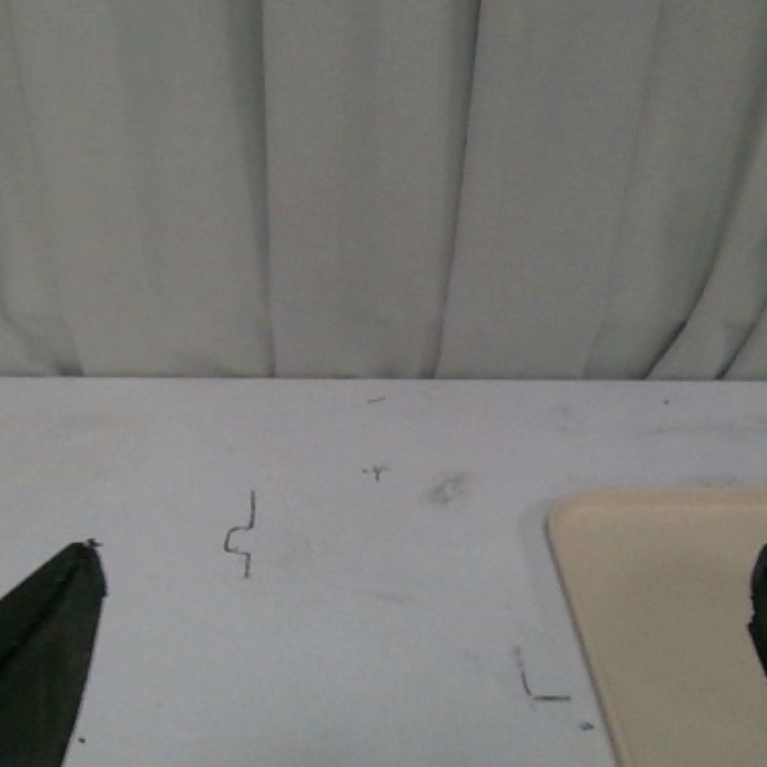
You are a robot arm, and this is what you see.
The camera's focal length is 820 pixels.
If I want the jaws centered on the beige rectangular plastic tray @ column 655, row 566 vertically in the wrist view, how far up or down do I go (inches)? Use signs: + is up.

-9.9

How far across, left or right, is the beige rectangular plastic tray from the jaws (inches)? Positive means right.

6.6

